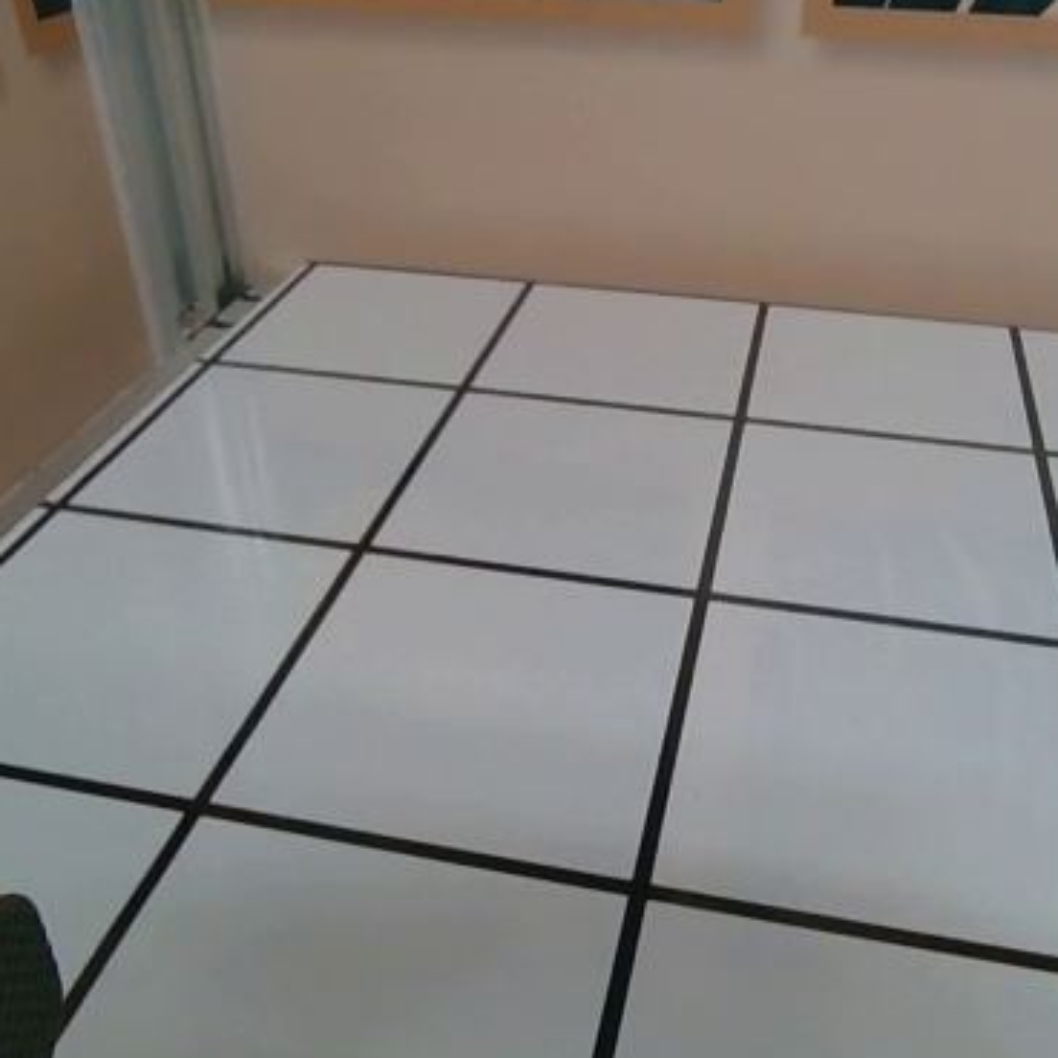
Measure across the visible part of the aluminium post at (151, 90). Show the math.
Actual span ≈ 5.0 cm
Opposite edges: (94, 101), (210, 79)
Span in the image = sqrt((210 - 94)^2 + (101 - 79)^2) = 118 px
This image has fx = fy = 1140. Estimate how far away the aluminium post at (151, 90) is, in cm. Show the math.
Depth = focal length * actual span / span in the image = 1140 * 5.0 / 118 = 48.3 cm
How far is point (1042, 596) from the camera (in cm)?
31.4
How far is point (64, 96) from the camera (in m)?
0.440
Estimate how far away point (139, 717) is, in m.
0.274
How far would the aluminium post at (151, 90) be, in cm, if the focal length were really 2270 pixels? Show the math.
Depth = focal length * actual span / span in the image = 2270 * 5.0 / 118 = 96.2 cm
